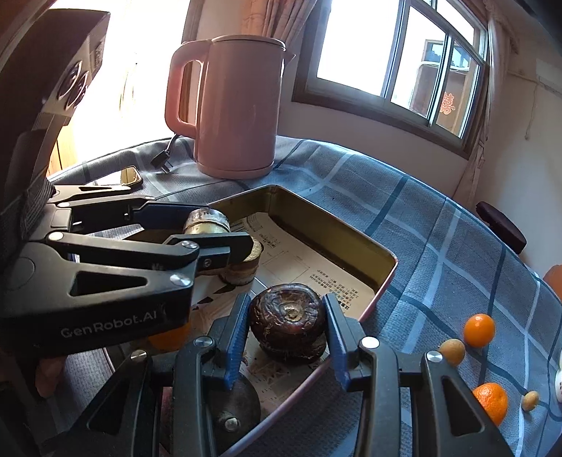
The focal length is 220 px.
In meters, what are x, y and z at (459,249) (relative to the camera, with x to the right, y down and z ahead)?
(0.246, 0.025, 0.233)

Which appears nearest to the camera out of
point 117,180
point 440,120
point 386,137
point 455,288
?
point 455,288

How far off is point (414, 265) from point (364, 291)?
0.089 m

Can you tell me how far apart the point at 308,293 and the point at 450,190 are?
2.311m

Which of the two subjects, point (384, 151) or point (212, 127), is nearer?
point (212, 127)

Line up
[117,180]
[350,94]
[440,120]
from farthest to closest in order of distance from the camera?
1. [440,120]
2. [350,94]
3. [117,180]

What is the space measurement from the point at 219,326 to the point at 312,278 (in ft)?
0.389

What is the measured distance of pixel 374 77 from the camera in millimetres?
1041

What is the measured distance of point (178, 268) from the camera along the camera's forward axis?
0.269 feet

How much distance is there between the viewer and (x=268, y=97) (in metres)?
0.293

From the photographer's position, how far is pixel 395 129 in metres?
1.181

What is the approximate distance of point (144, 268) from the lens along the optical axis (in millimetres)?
74

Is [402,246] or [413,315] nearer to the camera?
[413,315]

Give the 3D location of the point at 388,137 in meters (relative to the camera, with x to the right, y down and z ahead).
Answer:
(0.673, -0.587, 1.210)

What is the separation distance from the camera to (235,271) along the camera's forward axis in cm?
16.2

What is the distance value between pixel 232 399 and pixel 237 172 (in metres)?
0.306

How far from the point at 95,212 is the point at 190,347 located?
0.099 metres

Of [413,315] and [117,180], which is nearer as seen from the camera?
[413,315]

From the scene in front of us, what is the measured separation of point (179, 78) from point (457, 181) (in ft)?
7.660

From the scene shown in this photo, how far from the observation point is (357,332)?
0.080 metres

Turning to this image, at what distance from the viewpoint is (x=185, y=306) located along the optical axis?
6.6 cm

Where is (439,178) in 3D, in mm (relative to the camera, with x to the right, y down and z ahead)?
(1378, -459, 1548)

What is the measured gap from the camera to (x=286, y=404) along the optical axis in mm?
72
